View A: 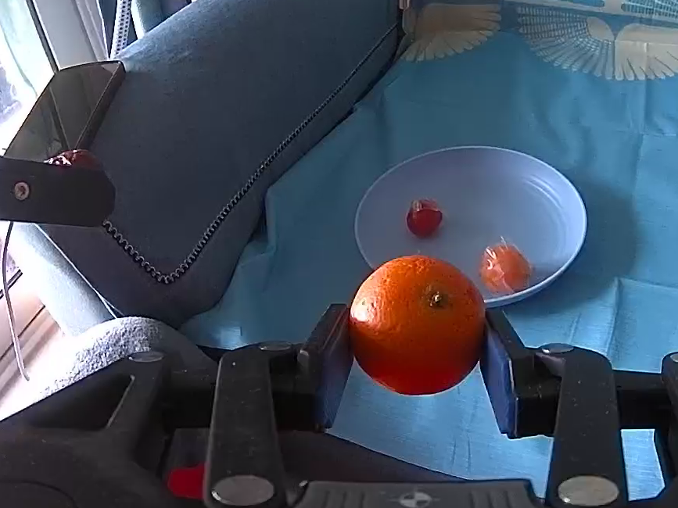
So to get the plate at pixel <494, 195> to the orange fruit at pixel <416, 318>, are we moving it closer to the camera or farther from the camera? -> closer
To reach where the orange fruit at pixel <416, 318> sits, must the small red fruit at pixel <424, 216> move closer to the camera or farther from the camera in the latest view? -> closer
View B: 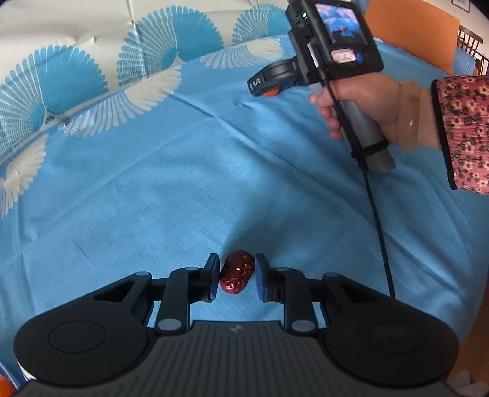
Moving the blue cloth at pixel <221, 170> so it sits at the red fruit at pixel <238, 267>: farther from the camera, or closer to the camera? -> closer
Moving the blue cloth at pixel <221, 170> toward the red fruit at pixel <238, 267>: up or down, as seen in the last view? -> down
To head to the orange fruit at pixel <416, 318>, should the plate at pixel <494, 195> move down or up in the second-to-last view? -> down
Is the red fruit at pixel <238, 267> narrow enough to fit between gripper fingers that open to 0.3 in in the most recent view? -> No.
